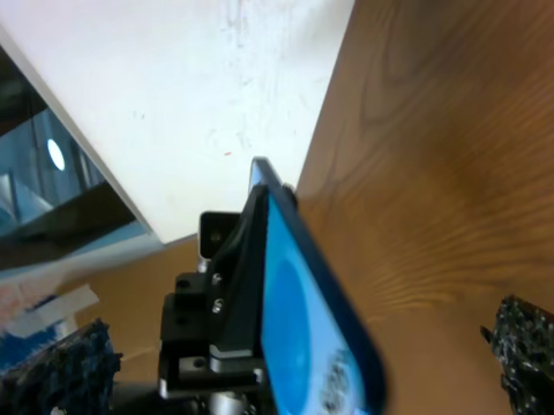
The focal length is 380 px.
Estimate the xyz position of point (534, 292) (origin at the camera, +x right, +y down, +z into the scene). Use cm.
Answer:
(22.4, 7.4, 31.5)

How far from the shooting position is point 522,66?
10.28 inches

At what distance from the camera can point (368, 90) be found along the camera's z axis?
0.469 m

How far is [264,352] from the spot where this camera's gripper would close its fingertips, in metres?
0.083

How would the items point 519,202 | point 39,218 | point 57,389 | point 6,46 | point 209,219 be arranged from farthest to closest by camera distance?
point 39,218 > point 6,46 > point 519,202 > point 209,219 > point 57,389

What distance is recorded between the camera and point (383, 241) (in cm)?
56.5

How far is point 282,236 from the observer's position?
0.146 metres

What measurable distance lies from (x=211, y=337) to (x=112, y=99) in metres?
0.361

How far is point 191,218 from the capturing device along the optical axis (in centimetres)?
84.9

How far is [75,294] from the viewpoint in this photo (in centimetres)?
86.0

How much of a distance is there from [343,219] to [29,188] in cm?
54.2

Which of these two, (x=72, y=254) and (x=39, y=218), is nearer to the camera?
(x=39, y=218)

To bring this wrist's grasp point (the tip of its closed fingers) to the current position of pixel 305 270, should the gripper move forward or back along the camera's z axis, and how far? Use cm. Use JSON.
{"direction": "forward", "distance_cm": 2.8}

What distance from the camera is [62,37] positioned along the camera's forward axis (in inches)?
13.85

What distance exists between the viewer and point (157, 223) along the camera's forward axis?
0.805 metres

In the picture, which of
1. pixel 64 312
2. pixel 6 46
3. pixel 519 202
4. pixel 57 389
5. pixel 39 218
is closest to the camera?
pixel 57 389

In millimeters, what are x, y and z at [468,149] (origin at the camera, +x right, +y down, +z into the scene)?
(177, -54, 339)

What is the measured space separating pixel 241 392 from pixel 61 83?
14.62 inches

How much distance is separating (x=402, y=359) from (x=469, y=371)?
19.7 centimetres

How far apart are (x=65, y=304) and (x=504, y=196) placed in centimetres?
88.3

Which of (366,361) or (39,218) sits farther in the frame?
(39,218)

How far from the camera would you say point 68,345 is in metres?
0.082

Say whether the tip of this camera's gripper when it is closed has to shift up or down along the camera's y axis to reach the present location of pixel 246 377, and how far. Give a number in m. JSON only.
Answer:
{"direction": "down", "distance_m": 0.051}

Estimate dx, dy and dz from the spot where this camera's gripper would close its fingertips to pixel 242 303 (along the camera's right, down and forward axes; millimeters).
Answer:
(-18, 10, 78)

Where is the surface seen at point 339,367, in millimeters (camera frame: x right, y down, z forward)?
(17, 42, 98)

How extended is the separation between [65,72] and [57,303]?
24.98 inches
